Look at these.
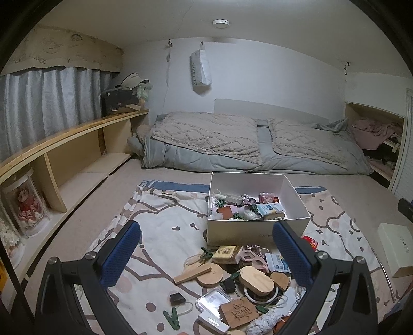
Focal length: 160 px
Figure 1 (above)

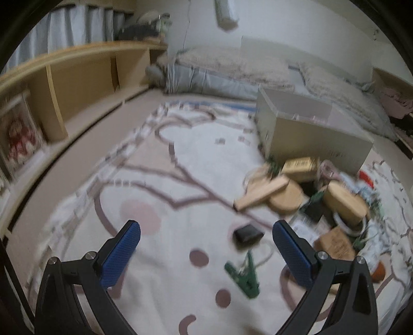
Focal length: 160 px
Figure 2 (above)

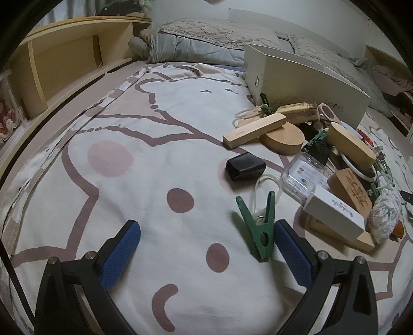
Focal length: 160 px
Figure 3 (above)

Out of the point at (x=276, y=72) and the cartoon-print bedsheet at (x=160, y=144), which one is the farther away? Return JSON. {"value": "point at (x=276, y=72)"}
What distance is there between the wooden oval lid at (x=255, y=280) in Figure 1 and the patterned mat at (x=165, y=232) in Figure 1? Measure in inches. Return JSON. {"value_in": 12}
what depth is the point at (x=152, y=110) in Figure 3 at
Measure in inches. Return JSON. {"value_in": 9}
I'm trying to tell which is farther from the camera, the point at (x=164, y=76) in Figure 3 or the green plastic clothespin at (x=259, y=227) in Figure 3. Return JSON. {"value": "point at (x=164, y=76) in Figure 3"}
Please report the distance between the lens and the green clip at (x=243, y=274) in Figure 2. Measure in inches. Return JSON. {"value_in": 6}
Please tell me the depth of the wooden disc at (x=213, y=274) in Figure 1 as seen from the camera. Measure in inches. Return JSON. {"value_in": 13}
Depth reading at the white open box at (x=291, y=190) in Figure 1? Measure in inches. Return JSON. {"value_in": 21}
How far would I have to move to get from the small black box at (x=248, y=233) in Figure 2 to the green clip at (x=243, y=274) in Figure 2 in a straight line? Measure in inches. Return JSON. {"value_in": 2}
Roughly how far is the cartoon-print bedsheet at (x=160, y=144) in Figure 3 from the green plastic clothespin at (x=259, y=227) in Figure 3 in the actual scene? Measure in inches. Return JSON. {"value_in": 5}
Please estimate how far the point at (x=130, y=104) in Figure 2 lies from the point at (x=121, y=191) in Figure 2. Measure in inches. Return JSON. {"value_in": 22}
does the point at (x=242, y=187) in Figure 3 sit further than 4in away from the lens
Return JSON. {"value": true}
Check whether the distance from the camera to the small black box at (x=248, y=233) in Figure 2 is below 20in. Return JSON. {"value": true}
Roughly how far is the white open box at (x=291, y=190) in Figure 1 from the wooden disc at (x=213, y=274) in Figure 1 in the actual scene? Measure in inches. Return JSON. {"value_in": 16}
